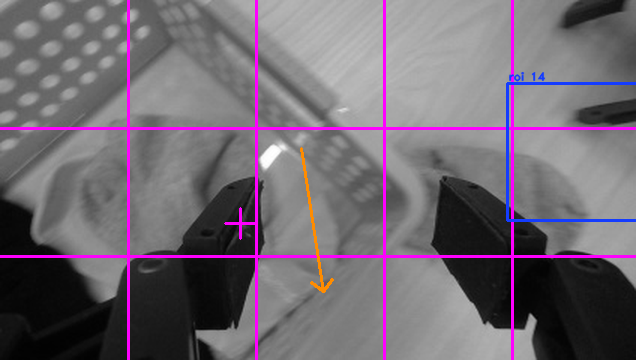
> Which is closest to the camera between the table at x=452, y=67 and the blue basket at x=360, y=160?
the blue basket
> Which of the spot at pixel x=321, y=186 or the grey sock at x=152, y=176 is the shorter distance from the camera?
the grey sock at x=152, y=176
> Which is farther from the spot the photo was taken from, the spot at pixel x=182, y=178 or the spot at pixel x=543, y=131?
the spot at pixel x=543, y=131
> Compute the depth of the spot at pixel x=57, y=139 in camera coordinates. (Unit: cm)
roughly 21.7 centimetres
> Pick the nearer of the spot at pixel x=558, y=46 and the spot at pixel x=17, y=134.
the spot at pixel x=17, y=134
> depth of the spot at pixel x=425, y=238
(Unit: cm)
roughly 22.5 centimetres
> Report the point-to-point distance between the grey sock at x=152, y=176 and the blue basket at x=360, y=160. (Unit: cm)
roughly 11.6 centimetres
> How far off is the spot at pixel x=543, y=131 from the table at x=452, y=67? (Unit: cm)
roughly 9.0 centimetres
